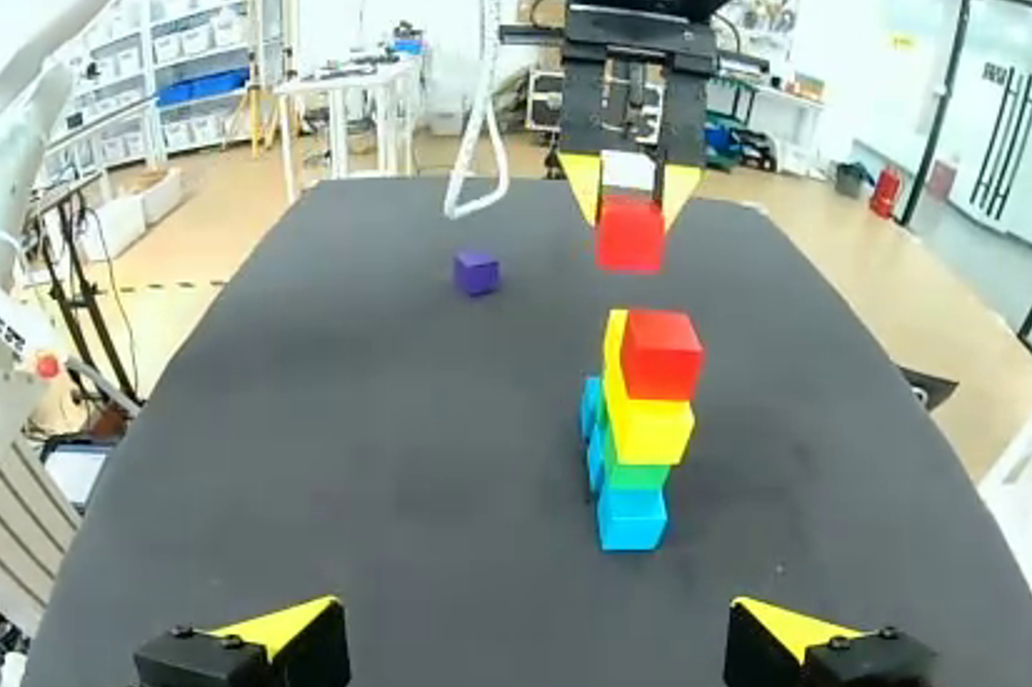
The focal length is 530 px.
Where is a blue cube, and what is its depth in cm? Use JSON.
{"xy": [630, 515], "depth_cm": 26.8}
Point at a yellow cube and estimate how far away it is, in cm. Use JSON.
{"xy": [648, 428], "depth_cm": 23.8}
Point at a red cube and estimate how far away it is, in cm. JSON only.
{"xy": [665, 353], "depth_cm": 22.5}
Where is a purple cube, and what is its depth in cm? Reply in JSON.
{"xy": [476, 271], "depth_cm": 44.4}
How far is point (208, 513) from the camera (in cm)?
26.4
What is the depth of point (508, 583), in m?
0.263
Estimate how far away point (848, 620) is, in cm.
25.8
